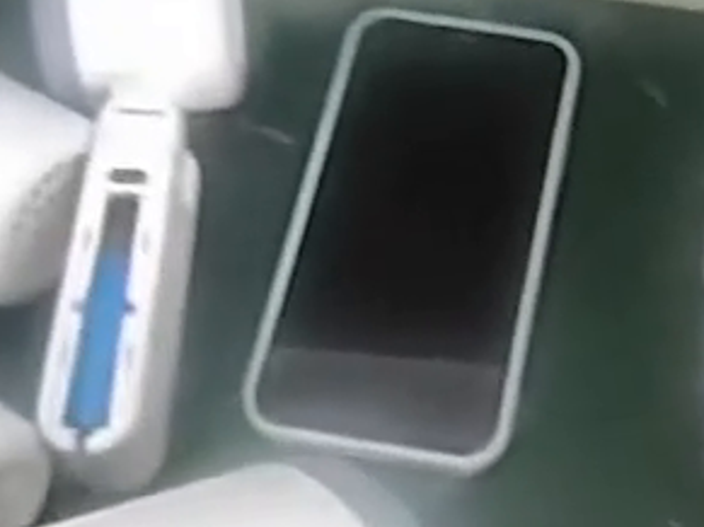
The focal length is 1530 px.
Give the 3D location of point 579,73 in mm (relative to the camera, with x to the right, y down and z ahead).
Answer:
(71, -59, 473)

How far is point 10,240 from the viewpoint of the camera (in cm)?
42.7

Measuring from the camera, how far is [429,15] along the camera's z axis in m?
0.482

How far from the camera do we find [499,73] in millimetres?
471

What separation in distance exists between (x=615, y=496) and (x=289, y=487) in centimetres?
22.1

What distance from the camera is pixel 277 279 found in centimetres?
45.0

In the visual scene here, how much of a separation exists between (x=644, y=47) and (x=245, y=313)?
15.1cm

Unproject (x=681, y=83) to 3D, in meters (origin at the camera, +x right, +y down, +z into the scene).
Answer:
(0.105, -0.057, 0.479)

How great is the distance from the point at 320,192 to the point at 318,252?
20mm

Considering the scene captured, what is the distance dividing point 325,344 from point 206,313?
3.6cm

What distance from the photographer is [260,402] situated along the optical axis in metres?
0.429

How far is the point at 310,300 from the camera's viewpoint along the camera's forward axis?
1.462 ft

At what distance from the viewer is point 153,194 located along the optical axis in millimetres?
428

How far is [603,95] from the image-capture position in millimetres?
476

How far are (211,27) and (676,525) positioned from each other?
0.194 metres

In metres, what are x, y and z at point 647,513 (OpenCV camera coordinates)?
(0.081, 0.069, 0.421)

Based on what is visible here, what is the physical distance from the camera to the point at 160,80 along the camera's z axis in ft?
1.483

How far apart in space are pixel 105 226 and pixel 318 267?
6.3 cm
